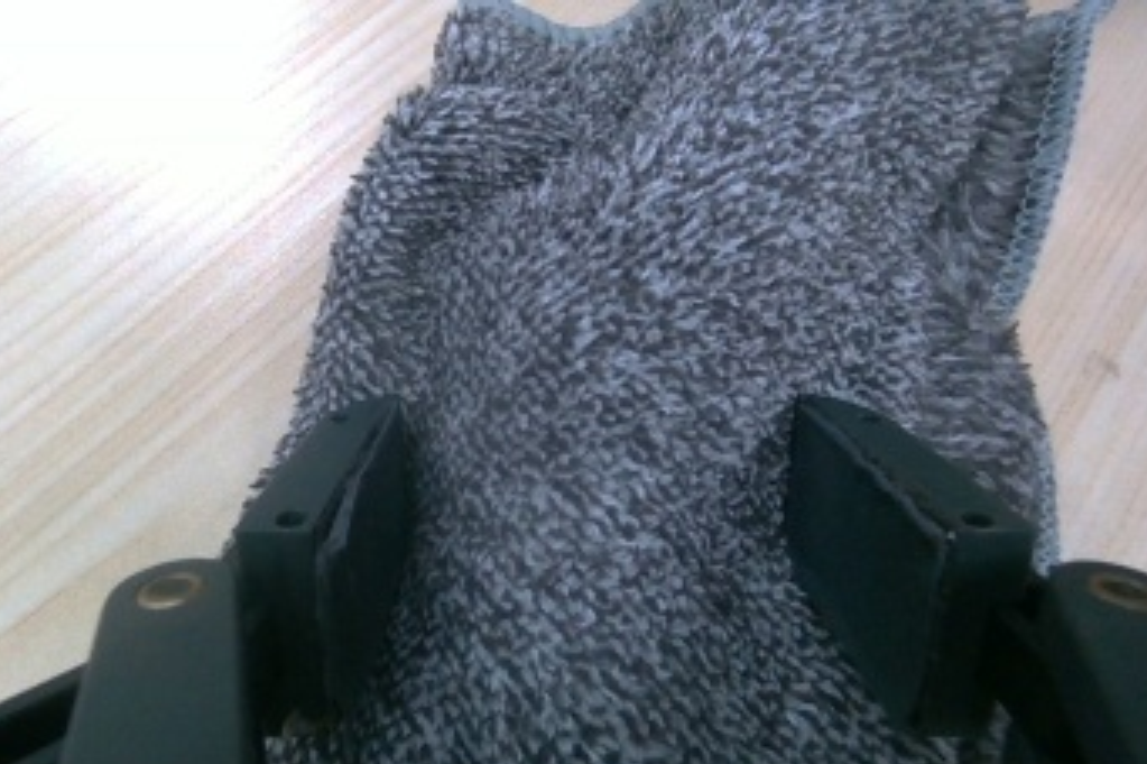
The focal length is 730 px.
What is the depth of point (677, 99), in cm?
11.7
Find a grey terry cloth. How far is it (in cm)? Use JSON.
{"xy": [694, 213], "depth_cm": 10.2}
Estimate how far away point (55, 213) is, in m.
0.149
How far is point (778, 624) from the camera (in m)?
0.091
